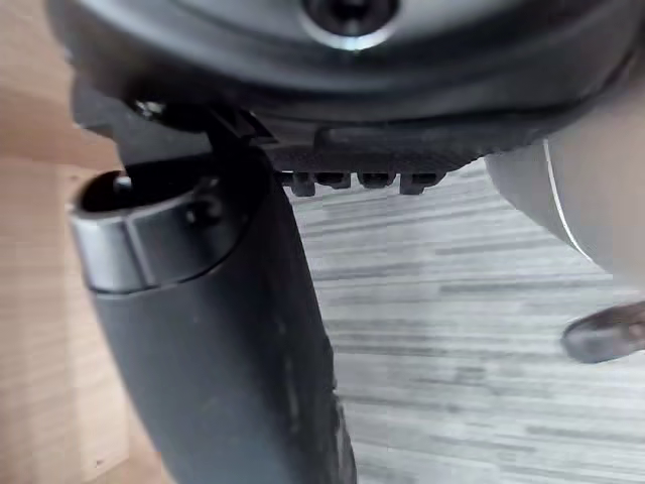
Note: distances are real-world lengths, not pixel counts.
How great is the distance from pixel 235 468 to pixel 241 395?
22 millimetres

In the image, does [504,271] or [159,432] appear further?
[504,271]

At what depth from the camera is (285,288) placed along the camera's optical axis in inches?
2.56

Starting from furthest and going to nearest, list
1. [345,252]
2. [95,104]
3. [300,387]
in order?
1. [345,252]
2. [300,387]
3. [95,104]

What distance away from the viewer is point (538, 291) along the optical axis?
514mm

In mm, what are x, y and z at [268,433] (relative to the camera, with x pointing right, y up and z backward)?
(-13, -40, -66)

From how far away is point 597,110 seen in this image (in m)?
0.11

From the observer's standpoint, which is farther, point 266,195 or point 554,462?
point 554,462

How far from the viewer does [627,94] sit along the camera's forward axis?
92 mm

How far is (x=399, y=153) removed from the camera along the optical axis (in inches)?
2.90

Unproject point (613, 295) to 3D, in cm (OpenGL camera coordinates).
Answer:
(43.9, -7.5, -47.1)

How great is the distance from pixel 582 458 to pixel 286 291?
26.92 inches

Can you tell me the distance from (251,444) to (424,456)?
674mm

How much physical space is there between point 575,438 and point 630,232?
56.1 centimetres

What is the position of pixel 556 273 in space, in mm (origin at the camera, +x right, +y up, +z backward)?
(372, -44, -503)

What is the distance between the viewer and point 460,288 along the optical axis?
56.9cm

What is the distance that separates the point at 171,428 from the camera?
6.2 cm

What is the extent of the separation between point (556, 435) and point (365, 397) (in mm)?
335

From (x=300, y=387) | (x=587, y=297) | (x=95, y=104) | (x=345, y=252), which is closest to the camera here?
(x=95, y=104)

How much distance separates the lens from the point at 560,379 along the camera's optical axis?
50.2 cm

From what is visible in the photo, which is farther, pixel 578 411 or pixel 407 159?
pixel 578 411

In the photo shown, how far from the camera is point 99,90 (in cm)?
4.9

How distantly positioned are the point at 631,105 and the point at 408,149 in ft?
0.27
